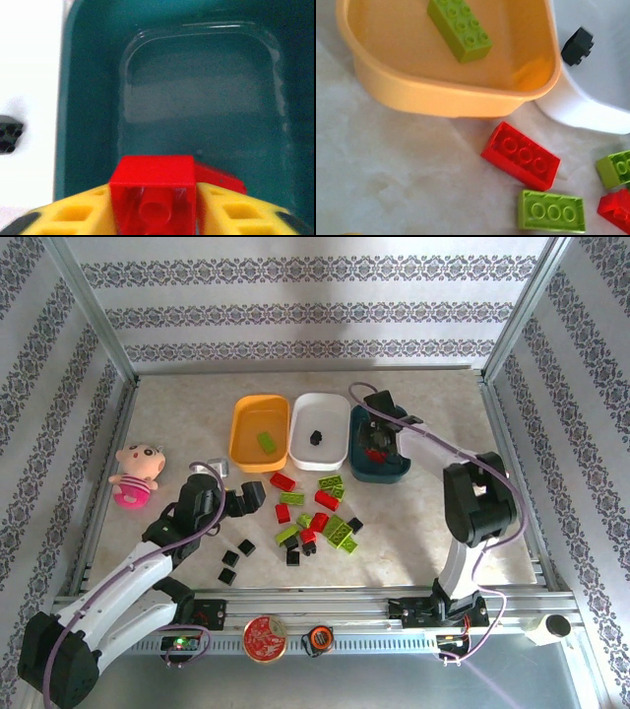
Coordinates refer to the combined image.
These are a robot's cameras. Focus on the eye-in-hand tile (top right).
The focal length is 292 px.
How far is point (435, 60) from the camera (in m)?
0.264
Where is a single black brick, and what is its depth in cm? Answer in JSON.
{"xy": [577, 45], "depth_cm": 32.4}
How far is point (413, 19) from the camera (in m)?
0.269
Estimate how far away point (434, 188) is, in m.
0.223
